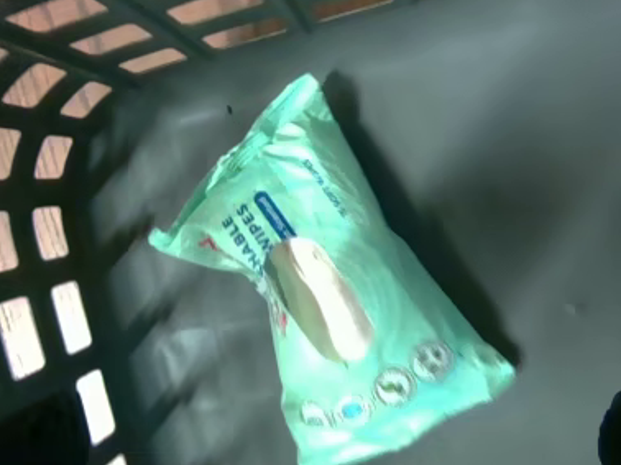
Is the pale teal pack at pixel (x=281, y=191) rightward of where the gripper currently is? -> no
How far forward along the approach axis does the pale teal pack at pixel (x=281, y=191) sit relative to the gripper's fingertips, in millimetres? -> 85 millimetres
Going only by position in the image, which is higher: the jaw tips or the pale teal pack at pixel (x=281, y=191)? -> the pale teal pack at pixel (x=281, y=191)
